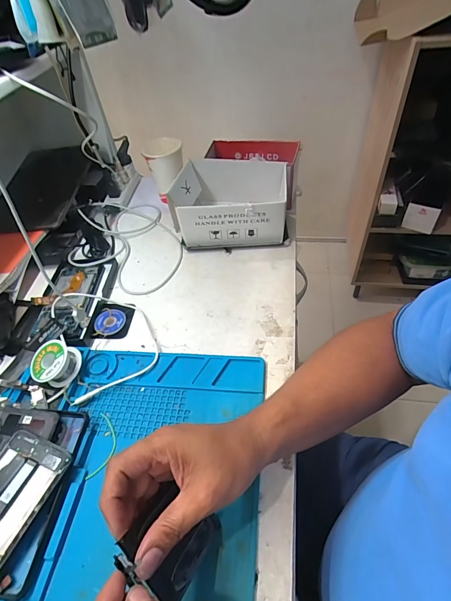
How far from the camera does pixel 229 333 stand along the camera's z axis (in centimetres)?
49.0

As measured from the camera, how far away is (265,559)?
1.027 ft

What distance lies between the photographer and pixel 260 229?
1.931ft

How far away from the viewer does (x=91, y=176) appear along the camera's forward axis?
2.605 feet

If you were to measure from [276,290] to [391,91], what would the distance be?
80.6cm

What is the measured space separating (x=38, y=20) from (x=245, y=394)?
46.9 cm

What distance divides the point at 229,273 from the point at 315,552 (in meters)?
0.46

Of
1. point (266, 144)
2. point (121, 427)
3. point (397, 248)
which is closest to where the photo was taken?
point (121, 427)

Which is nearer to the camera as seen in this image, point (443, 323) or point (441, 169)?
point (443, 323)

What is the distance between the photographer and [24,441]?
1.221ft

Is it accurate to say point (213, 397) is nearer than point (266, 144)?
Yes

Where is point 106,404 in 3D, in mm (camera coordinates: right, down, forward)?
(-150, 130, 432)

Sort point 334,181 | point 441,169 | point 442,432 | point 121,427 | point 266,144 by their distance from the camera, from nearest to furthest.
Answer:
1. point 442,432
2. point 121,427
3. point 266,144
4. point 441,169
5. point 334,181

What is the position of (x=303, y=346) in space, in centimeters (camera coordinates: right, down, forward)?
(34.8, 20.6, 153.6)

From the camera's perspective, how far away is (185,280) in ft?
1.89

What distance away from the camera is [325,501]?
0.56 metres

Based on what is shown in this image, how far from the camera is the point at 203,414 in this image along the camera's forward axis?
16.14 inches

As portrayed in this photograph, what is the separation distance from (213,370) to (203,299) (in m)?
0.13

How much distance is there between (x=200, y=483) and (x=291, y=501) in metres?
0.12

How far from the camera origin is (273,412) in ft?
1.10

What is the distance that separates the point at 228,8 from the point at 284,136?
3.068ft

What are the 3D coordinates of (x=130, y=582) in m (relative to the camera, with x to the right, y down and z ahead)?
(-0.068, 0.204, 0.249)

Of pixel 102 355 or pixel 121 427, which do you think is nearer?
pixel 121 427
